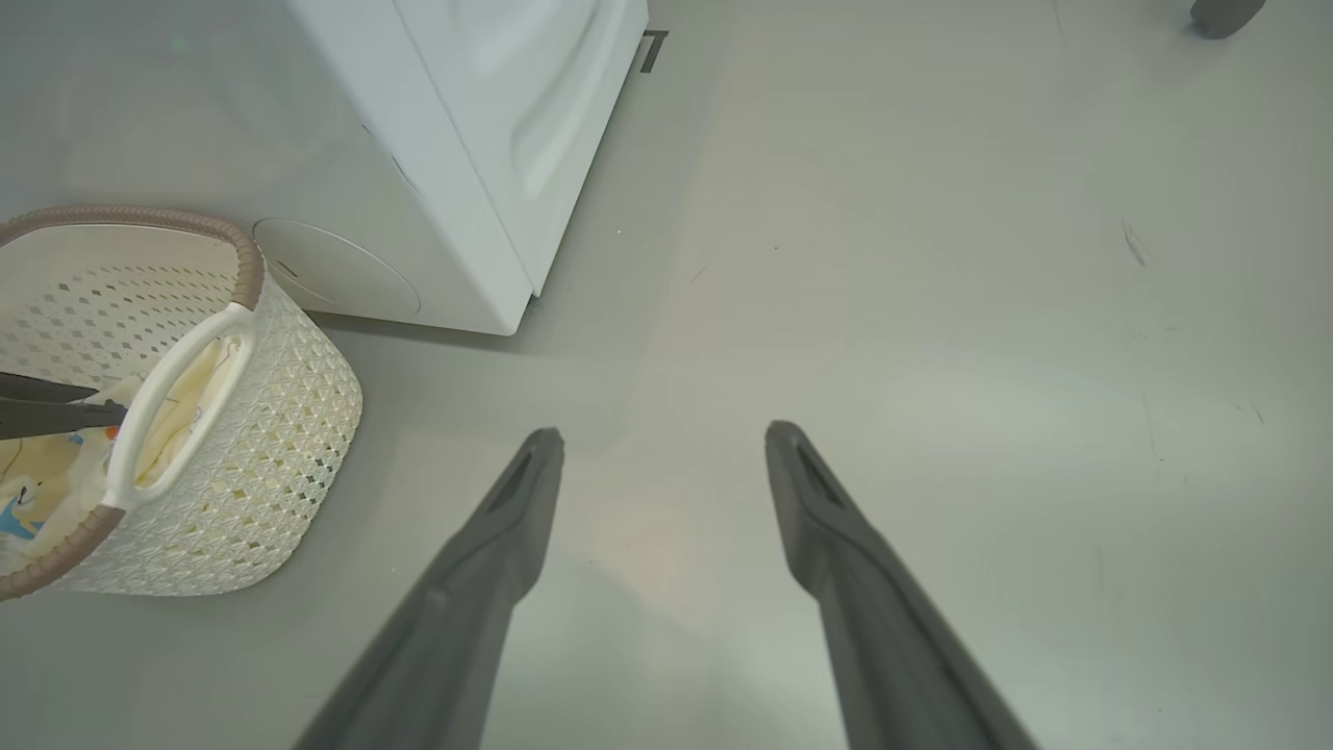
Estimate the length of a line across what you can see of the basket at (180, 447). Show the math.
Real span ≈ 22.2 cm
Edge pixels: (180, 210), (180, 595)
Apparent span = 595 - 210 = 385 px
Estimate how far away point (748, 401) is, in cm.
37.3
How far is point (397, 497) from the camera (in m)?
0.35
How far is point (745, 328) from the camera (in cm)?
40.2
